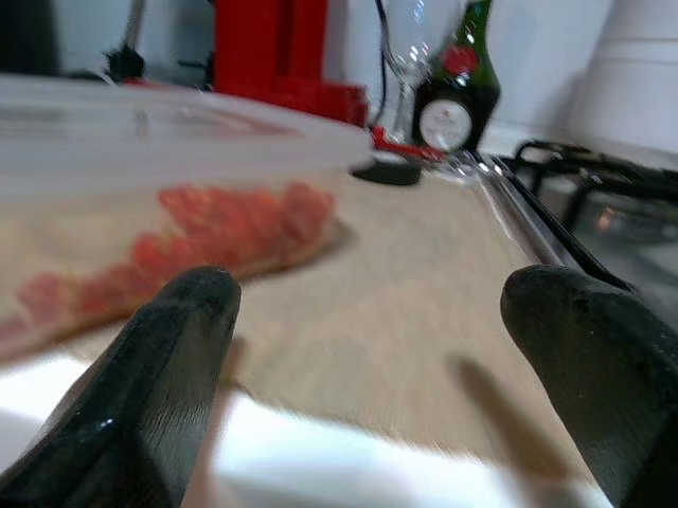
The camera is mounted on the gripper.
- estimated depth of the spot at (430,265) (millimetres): 213
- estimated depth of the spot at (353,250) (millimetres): 215
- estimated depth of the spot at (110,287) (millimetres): 126
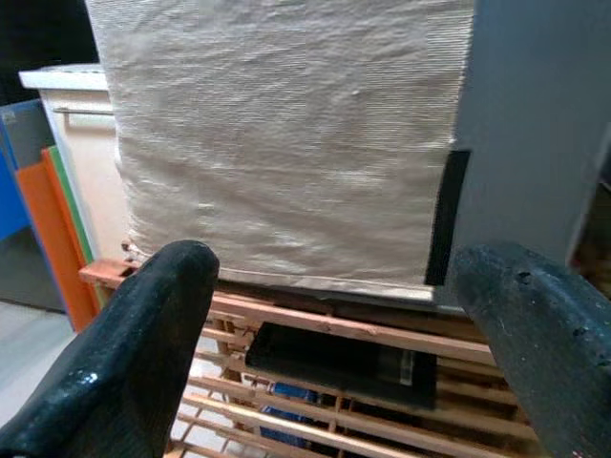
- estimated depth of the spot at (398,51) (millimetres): 266
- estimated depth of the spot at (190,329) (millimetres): 84
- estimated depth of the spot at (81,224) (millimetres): 1134
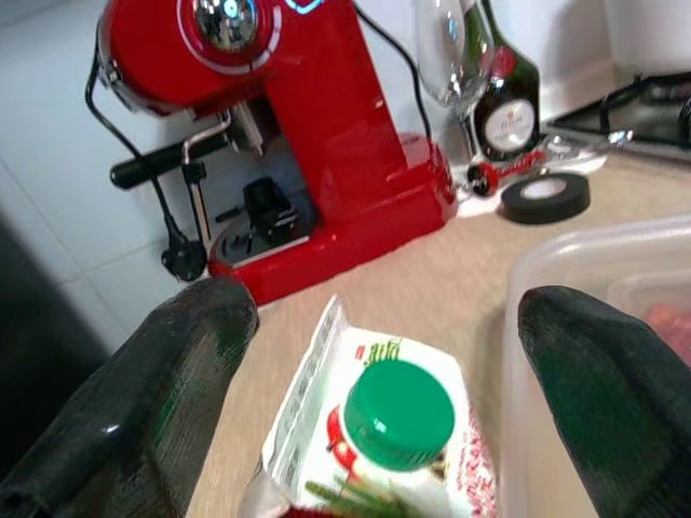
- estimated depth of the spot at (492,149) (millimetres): 503
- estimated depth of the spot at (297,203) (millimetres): 521
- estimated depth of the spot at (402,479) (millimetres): 107
